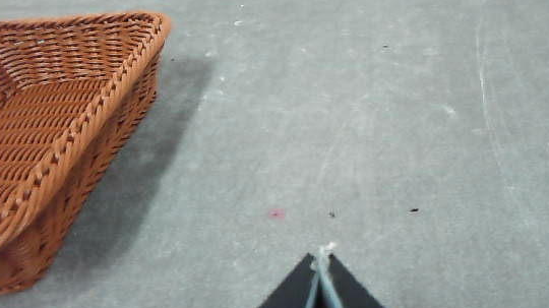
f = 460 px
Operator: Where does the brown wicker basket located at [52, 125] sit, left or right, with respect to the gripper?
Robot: My answer: left.
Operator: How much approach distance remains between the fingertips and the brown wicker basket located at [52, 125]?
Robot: About 25.6 cm along the axis.
